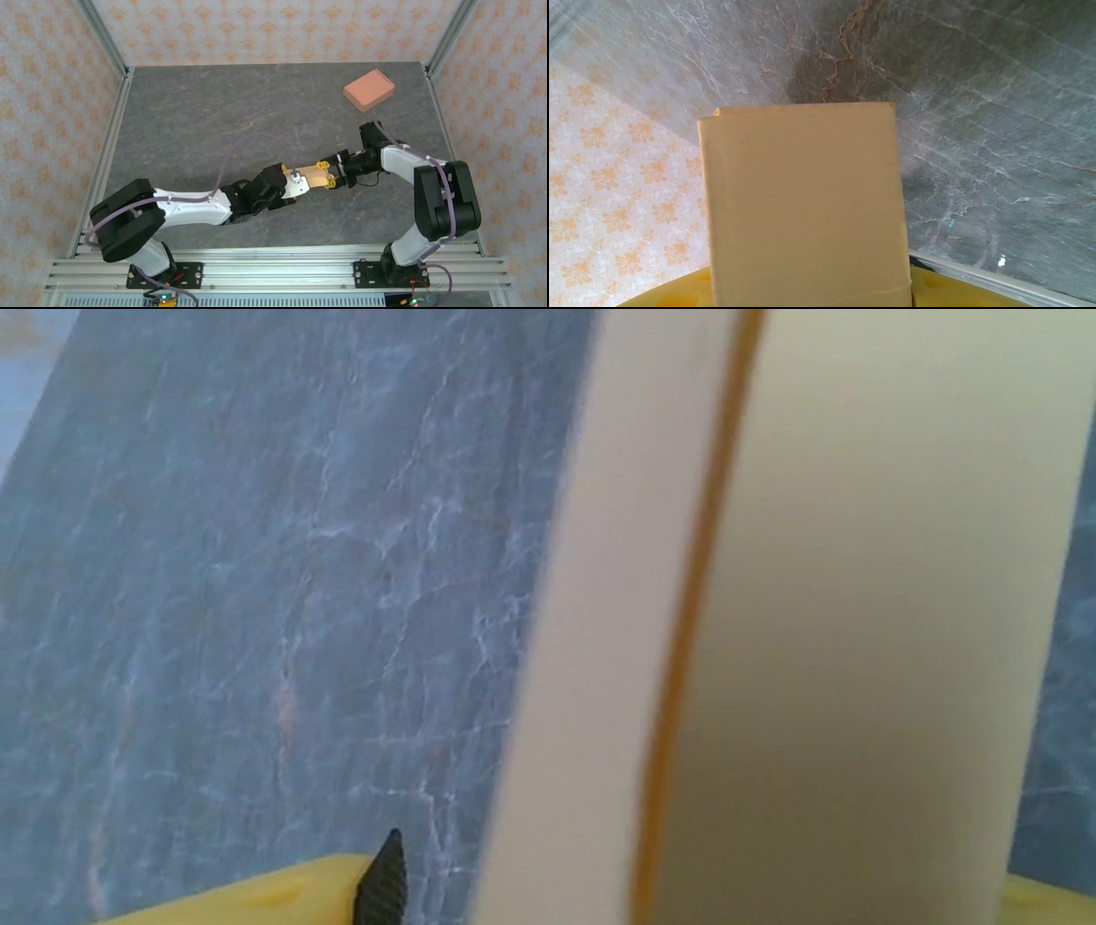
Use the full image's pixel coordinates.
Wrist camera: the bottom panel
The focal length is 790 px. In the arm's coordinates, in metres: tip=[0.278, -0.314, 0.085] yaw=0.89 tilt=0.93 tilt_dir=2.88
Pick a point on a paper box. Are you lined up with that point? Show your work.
Paper box: at (837, 620)
Where the gripper would land if it went straight down: (824, 895)
Offset right in the image ≈ 0.037 m
Offset up in the image ≈ 0.016 m
Image right, in the arm's axes = (cos(yaw), sin(yaw)) = (cos(0.89), sin(0.89)) = (0.629, 0.777)
Image up, in the arm's axes = (-sin(yaw), cos(yaw)) = (-0.777, 0.629)
Move = offset right × image right + offset up × image up = 0.037 × (0.629, 0.777) + 0.016 × (-0.777, 0.629) = (0.011, 0.039) m
Target = tip + move = (0.278, -0.314) + (0.011, 0.039) = (0.289, -0.275) m
Distance to move = √(0.011² + 0.039²) = 0.041 m
Lined up (within 0.02 m)? 0.041 ≥ 0.02, so no
